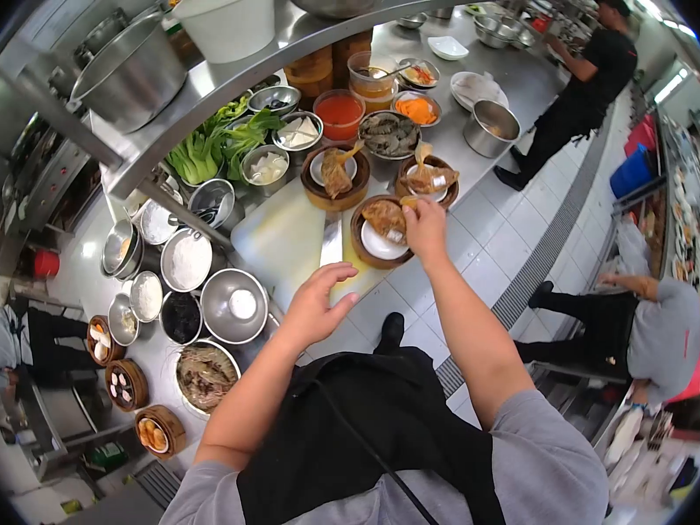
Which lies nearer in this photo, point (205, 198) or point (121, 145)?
point (121, 145)

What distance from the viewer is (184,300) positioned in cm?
56.1

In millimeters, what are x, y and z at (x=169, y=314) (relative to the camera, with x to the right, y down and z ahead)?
(-466, 137, 577)

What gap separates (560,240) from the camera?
5.374ft

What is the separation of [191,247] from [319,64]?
60.8 centimetres

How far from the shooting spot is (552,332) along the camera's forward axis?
1.43 metres

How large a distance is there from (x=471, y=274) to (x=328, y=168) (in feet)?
4.33

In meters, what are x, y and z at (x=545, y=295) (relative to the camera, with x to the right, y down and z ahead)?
(1.368, 0.236, 1.507)

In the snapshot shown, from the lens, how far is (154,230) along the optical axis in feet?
2.08

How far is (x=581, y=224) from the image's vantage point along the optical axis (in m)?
1.65

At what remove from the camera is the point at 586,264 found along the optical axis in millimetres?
1564

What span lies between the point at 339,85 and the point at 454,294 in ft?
2.28

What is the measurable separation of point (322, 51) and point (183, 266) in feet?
2.27

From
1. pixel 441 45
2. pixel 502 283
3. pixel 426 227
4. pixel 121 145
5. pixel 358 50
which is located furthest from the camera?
pixel 502 283

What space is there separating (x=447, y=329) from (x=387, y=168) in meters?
0.48

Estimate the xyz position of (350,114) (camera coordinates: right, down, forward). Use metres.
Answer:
(0.003, -0.421, 0.687)

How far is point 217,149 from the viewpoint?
605 mm

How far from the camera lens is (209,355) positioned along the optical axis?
1.795ft

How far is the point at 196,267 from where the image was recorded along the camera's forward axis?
64.5 cm

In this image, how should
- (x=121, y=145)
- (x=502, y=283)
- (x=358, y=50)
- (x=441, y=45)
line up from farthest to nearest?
(x=502, y=283)
(x=441, y=45)
(x=358, y=50)
(x=121, y=145)

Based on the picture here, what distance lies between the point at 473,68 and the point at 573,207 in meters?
1.68

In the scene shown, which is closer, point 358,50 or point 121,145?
point 121,145

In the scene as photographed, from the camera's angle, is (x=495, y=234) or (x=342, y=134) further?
(x=495, y=234)
